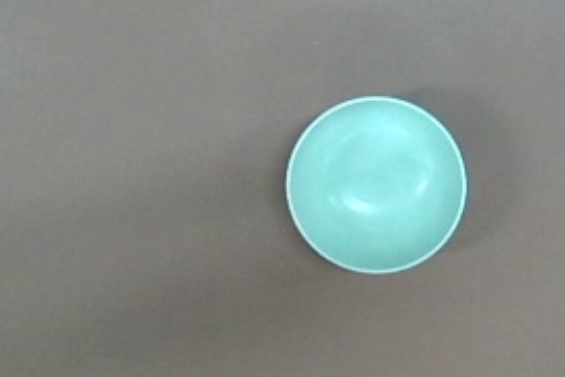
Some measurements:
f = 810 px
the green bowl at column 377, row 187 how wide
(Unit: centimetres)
13.5 centimeters
